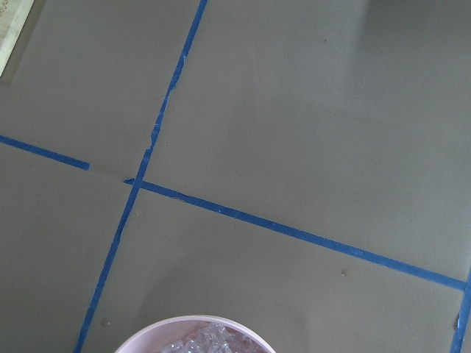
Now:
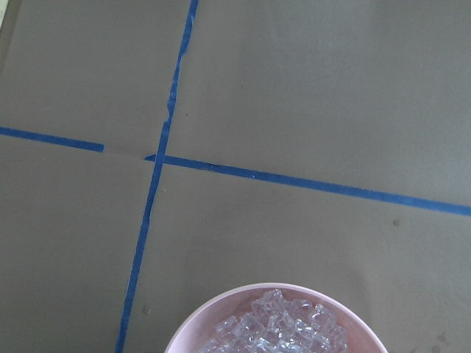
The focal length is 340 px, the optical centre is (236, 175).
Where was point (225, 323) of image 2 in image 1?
[172, 346]
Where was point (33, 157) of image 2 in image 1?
[25, 166]
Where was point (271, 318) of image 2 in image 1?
[212, 347]
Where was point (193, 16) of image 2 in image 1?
[185, 55]
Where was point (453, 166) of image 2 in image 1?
[405, 226]
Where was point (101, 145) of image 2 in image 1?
[87, 164]
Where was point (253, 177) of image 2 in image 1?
[219, 211]
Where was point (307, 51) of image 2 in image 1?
[284, 101]
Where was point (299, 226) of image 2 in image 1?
[255, 263]
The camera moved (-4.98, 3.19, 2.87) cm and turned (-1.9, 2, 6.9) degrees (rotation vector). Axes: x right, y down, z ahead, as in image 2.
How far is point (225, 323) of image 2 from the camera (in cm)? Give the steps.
Same point in image 1: (172, 346)
Lens distortion: small
Without the rotation = (172, 346) rotated by (1.9, -2, -6.9) degrees = (181, 340)
Disparity in x = 181 − 225 = -44 px
Pixels from centre = 181 − 236 = -55 px
Depth = (focal length × move right − pixels from centre × move ahead) / disparity = (340 × (-4.98) − (-55) × 2.87) / (-44) = (-1693.2 − (-157.85)) / (-44) = -1535.35 / (-44) = 34.9 cm
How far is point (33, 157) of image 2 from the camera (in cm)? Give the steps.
Same point in image 1: (25, 166)
Lens distortion: small
Without the rotation = (25, 166) rotated by (1.9, -2, -6.9) degrees = (8, 181)
Disparity in x = 8 − 33 = -25 px
Pixels from centre = 8 − 236 = -228 px
Depth = (focal length × move right − pixels from centre × move ahead) / disparity = (340 × (-4.98) − (-228) × 2.87) / (-25) = (-1693.2 − (-654.36)) / (-25) = -1038.84 / (-25) = 41.6 cm
